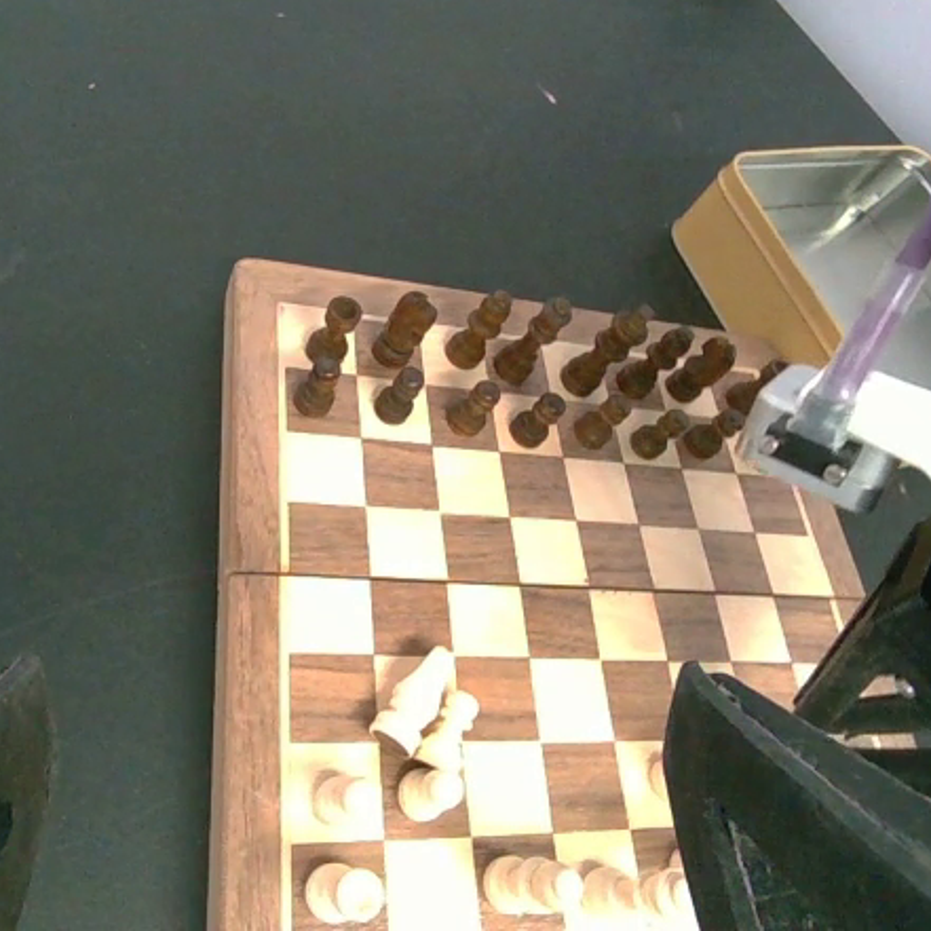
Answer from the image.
Input: how far is the hand from the pale cream turned chessman located at (412, 704) at the finger tips
Output: 0.188 m
Input: Moving forward 0.1 m along where it's aimed, does the hand stay short of the square tan-and-brown chessboard located at (573, 571)? Answer yes or no.
Output: yes
Input: what sideways move puts the gripper in line with the square tan-and-brown chessboard located at (573, 571)?
Output: right 0.083 m
